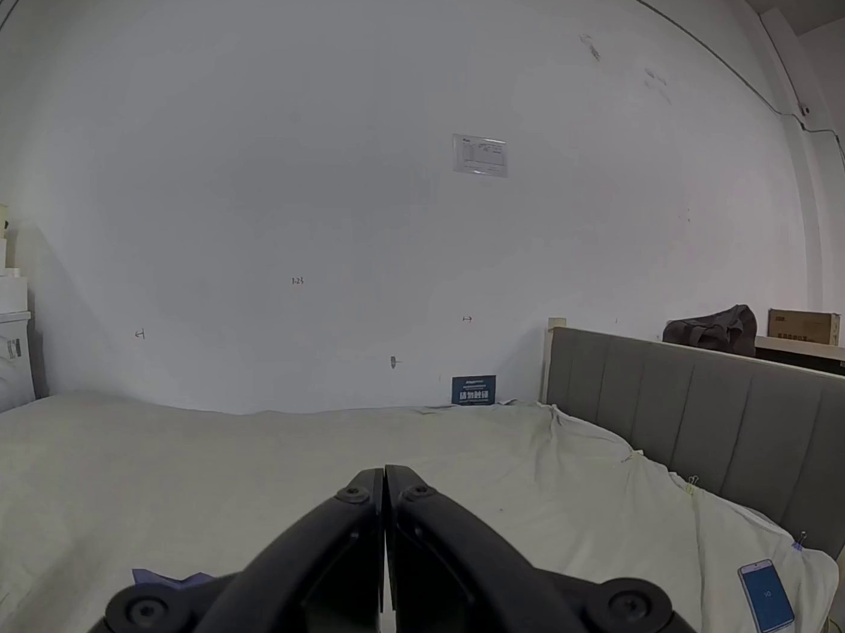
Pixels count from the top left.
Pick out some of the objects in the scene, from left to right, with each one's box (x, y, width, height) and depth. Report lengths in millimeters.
dark blue sign: [451, 375, 45, 30], 1257 mm
white paper notice: [453, 135, 55, 42], 1198 mm

